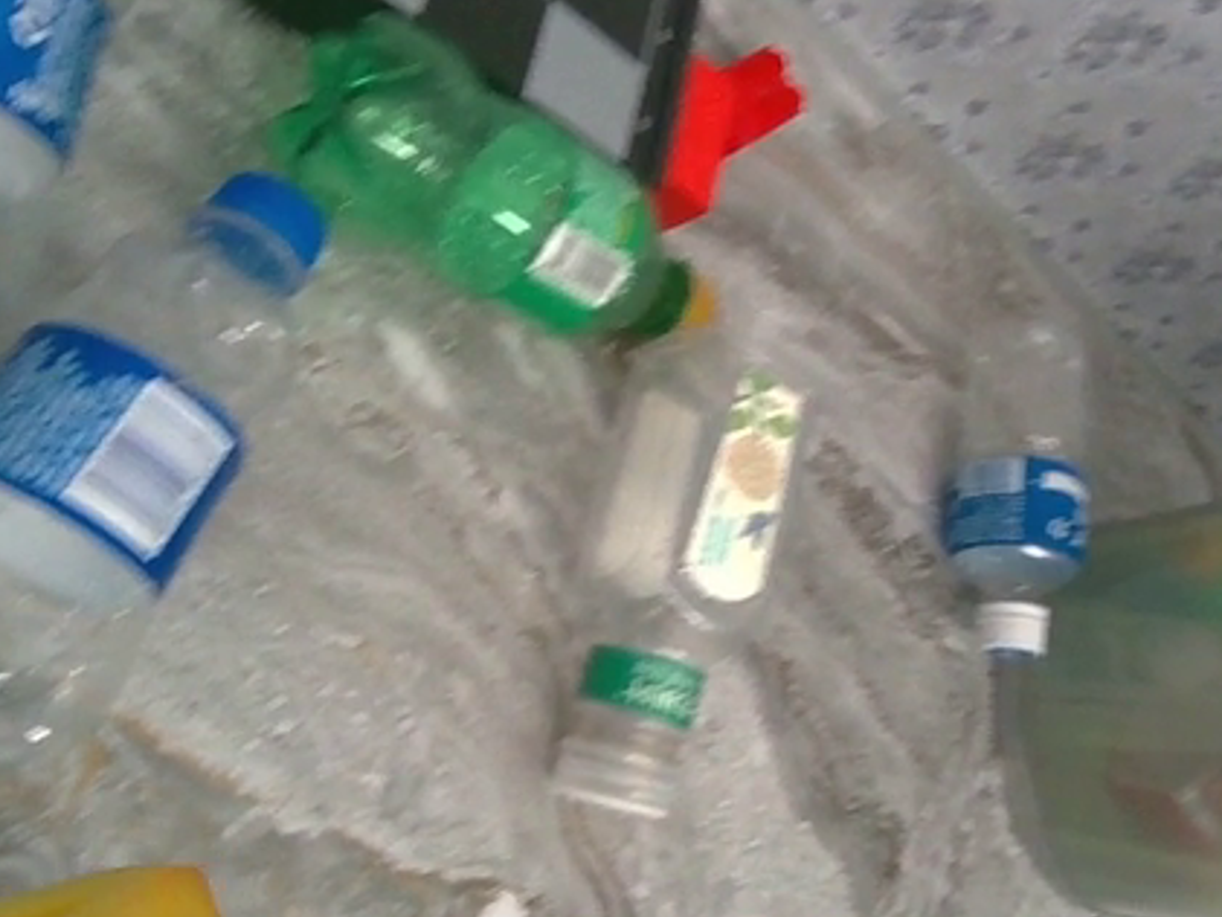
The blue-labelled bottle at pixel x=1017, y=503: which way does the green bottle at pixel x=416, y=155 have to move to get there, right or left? right
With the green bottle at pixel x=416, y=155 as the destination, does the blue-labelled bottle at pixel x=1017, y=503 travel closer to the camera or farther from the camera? closer
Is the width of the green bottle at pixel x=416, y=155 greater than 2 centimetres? yes
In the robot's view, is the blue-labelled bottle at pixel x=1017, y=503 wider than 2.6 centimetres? yes
